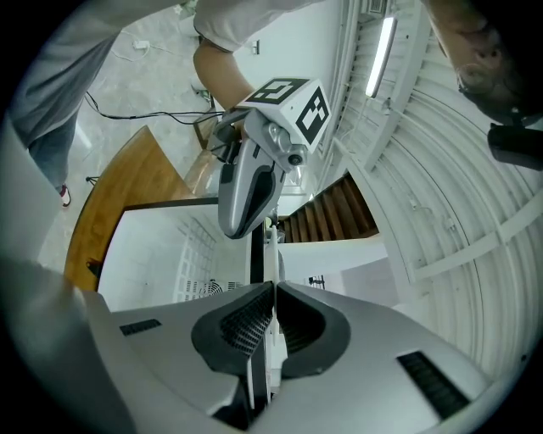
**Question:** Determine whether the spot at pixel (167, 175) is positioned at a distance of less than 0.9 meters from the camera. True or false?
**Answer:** true

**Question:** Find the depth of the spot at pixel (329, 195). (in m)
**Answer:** 2.69 meters

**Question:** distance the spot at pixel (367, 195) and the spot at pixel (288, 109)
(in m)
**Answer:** 2.17 meters

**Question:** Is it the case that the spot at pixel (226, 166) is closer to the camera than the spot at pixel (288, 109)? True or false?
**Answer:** false

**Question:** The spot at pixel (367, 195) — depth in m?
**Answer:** 1.70 meters

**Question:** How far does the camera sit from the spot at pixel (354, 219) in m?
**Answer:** 2.02 meters

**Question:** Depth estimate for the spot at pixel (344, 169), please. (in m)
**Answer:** 2.35 meters

